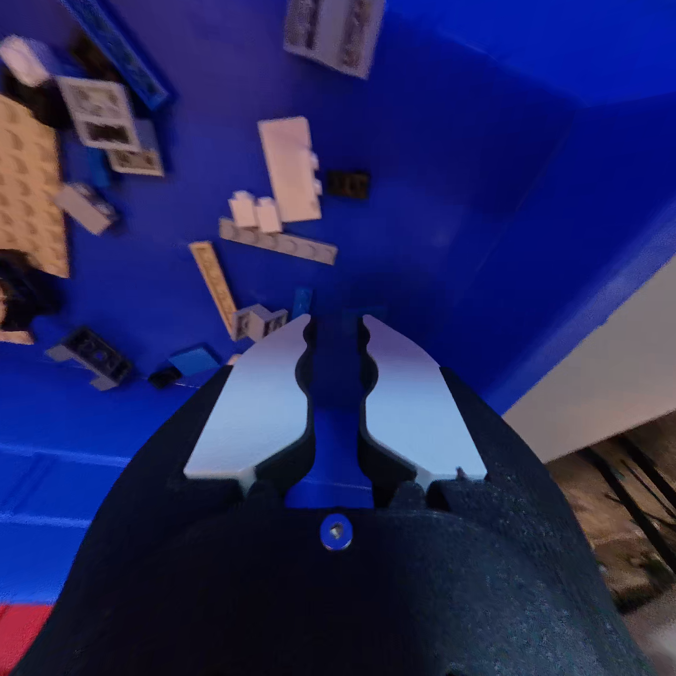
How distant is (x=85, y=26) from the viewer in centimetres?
7.8

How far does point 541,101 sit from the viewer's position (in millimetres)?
94

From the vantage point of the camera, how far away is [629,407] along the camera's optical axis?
0.203m

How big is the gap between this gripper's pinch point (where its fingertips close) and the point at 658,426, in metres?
2.266

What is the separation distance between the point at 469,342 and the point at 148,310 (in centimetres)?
15.9

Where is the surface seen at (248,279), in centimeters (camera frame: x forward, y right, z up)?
(13.4, -4.2, 2.8)

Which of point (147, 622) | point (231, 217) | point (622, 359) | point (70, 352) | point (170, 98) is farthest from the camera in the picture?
point (622, 359)

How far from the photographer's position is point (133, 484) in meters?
0.060

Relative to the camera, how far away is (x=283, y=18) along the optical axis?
82mm

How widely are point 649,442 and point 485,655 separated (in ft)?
7.974

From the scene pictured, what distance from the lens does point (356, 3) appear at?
7.5cm

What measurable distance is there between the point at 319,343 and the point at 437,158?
0.101 metres

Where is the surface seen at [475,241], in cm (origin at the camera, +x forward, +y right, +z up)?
(12.5, 6.1, 4.2)

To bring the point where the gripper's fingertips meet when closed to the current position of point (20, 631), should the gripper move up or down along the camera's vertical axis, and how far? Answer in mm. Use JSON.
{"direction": "down", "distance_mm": 195}

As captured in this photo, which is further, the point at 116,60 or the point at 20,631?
the point at 20,631

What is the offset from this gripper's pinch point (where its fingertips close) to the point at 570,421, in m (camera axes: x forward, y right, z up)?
(0.069, 0.175, -0.072)

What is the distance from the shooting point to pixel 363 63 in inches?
3.14

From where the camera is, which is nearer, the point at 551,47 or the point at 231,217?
the point at 551,47

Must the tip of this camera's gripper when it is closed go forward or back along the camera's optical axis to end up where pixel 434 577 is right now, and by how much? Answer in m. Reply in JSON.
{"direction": "back", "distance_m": 0.100}

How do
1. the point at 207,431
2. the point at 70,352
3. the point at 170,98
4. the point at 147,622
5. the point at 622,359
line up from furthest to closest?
the point at 622,359, the point at 70,352, the point at 170,98, the point at 207,431, the point at 147,622

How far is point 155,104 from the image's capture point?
0.293 feet

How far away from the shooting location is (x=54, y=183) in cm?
10.5

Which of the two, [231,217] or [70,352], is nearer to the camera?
[231,217]

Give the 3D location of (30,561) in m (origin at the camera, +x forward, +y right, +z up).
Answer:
(0.111, -0.120, -0.087)

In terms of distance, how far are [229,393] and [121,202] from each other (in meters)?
0.092

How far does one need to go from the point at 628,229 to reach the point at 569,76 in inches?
1.89

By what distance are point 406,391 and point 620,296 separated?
2.83 inches
